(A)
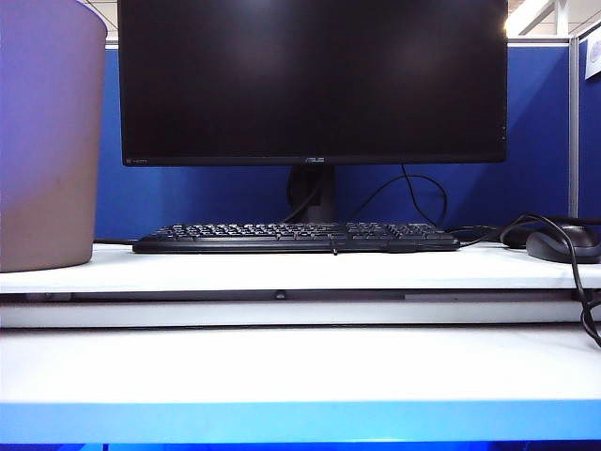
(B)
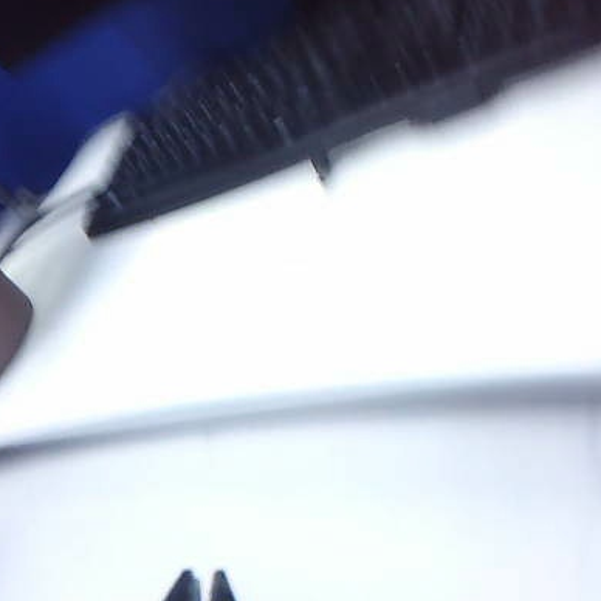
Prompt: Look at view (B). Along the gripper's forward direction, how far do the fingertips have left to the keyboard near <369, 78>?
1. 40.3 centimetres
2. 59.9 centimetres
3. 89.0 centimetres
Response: 1. 40.3 centimetres

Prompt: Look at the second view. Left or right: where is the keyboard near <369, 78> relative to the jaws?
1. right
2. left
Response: 1. right

